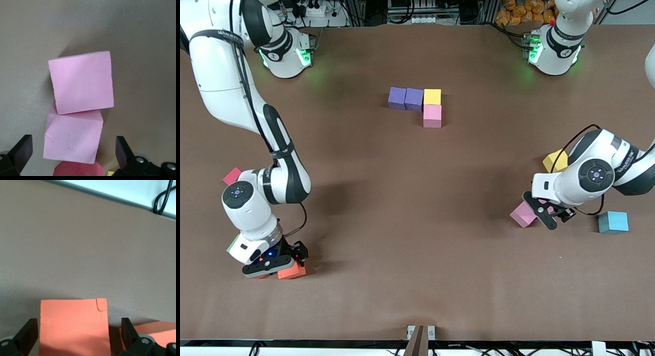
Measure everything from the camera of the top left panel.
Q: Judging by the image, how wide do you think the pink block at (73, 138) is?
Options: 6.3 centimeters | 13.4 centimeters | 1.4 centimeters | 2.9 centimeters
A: 6.3 centimeters
